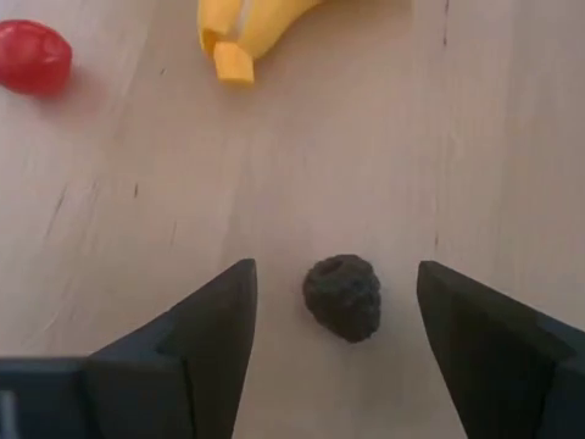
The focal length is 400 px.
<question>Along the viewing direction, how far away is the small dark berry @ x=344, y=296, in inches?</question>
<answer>4.6 in</answer>
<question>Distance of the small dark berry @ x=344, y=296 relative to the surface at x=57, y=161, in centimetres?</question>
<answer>11.0 cm</answer>
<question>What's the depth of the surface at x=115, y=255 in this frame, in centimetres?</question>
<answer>13.4 cm</answer>
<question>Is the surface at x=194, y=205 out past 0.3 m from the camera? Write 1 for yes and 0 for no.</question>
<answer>0</answer>
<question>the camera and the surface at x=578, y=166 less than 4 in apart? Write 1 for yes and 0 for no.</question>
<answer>0</answer>
